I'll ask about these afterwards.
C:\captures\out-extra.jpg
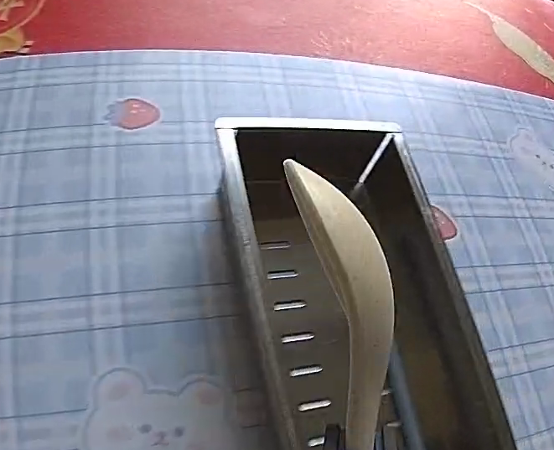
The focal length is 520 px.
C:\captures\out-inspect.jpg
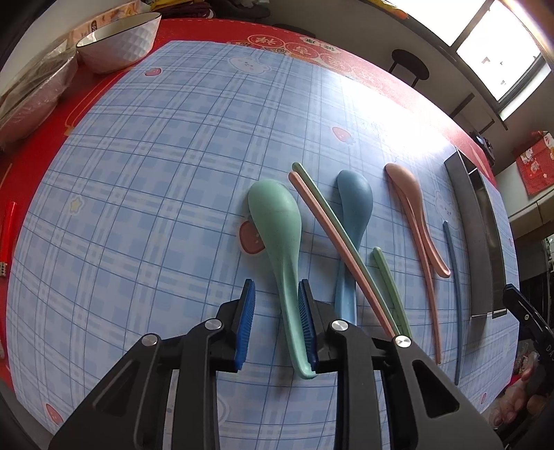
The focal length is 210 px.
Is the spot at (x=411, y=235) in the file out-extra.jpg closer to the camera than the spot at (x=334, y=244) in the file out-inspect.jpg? No
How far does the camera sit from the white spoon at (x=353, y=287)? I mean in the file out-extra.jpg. Around 113 millimetres
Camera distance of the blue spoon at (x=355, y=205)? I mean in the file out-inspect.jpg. Around 165 millimetres
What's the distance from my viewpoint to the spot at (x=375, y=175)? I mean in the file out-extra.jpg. Around 273 millimetres
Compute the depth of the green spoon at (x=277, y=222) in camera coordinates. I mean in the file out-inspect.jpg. Around 140 millimetres
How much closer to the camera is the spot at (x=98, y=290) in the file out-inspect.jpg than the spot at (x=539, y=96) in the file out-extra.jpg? 298 millimetres
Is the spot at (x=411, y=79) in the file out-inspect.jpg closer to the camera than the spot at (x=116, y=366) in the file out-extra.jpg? No
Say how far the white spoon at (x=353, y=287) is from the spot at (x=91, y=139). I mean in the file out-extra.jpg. Around 200 millimetres
